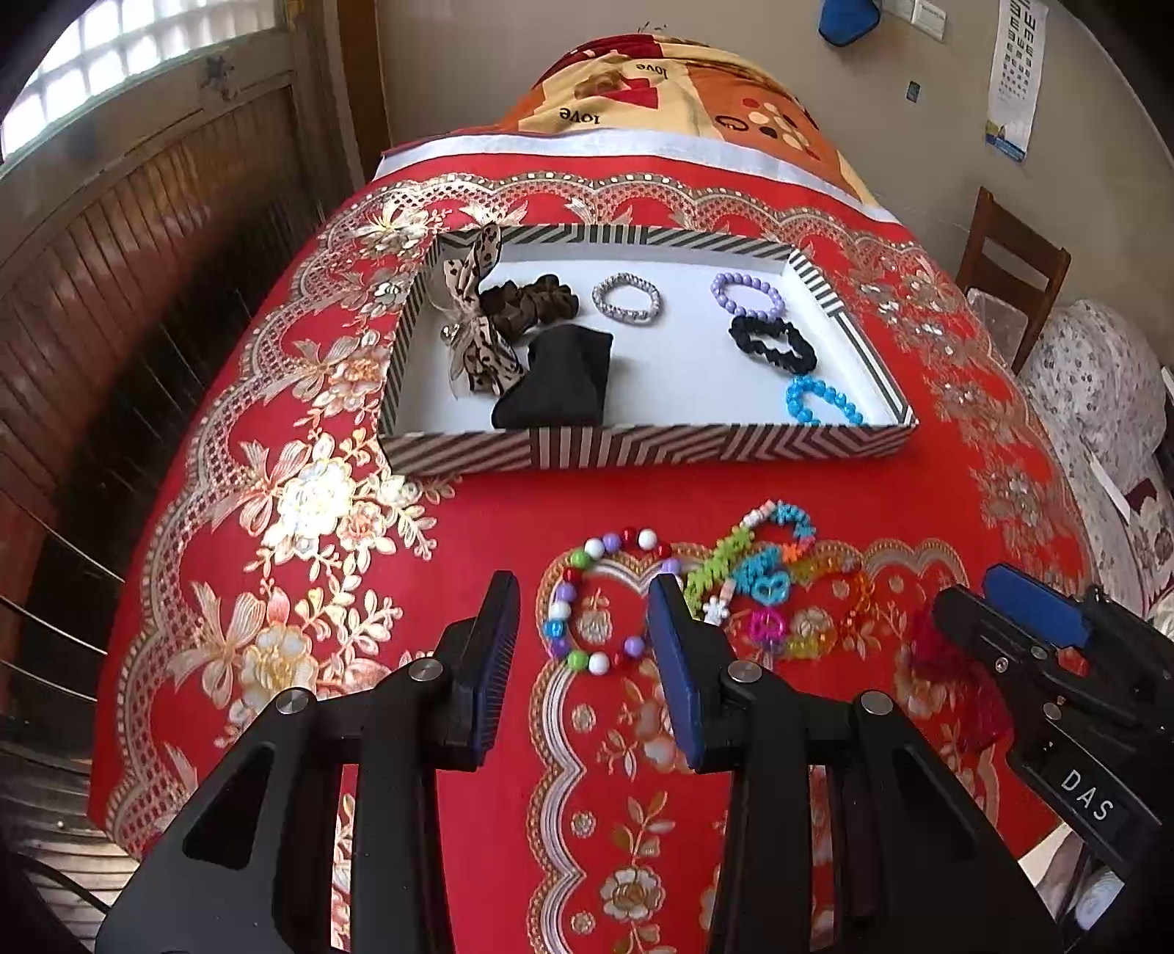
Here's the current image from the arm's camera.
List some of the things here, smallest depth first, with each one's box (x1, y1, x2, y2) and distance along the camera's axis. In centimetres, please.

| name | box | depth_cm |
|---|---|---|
| colorful beaded bracelet | [747, 543, 873, 666] | 19.5 |
| colorful beaded bracelet | [542, 527, 682, 676] | 19.6 |
| colorful beaded bracelet | [685, 500, 816, 626] | 21.2 |
| striped box lid | [379, 224, 918, 474] | 22.8 |
| leopard print bow | [441, 223, 524, 396] | 27.4 |
| blue beaded bracelet | [786, 376, 864, 426] | 28.4 |
| black scrunchie | [729, 316, 817, 376] | 28.9 |
| brown scrunchie | [480, 274, 579, 343] | 30.3 |
| silver beaded bracelet | [592, 273, 661, 325] | 31.2 |

